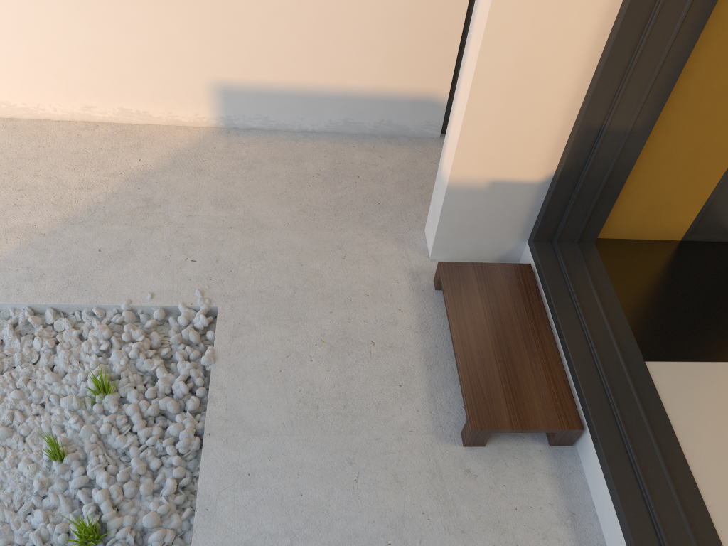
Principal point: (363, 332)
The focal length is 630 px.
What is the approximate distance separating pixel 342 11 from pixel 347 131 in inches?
21.2

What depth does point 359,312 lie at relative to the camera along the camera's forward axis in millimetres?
2226

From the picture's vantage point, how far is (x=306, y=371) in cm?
204

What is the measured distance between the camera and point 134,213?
8.01 feet

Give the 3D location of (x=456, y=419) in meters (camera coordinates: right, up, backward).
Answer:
(0.29, -0.28, -1.98)

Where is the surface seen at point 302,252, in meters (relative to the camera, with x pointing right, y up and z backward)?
(-0.23, 0.30, -2.39)

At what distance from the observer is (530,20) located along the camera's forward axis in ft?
5.70

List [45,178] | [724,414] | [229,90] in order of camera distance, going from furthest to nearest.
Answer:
[229,90], [45,178], [724,414]

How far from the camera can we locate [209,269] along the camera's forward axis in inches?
90.1

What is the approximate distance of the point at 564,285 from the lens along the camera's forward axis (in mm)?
2209

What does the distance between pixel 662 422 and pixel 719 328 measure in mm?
518

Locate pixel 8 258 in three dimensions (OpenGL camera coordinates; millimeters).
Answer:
(-1264, 263, -2234)

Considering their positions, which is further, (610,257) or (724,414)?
(610,257)

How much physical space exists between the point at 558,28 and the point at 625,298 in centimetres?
94

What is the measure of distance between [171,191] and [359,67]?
950 millimetres

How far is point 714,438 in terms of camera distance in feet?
6.12

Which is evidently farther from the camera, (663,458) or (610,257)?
(610,257)

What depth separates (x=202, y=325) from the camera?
6.98 feet

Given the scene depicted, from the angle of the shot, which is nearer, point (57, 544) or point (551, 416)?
point (57, 544)

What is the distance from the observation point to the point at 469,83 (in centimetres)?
189

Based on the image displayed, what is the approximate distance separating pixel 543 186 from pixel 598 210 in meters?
0.23

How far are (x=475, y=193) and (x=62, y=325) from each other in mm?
1485

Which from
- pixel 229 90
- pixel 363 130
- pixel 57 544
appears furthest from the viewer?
pixel 363 130
